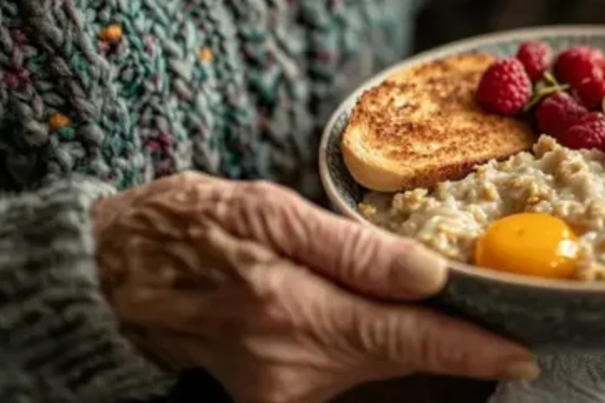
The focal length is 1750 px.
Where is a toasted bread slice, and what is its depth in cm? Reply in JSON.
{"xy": [427, 127], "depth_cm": 70.6}
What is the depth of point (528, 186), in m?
0.657
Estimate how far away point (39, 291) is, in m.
0.605
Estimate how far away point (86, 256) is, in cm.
61.1
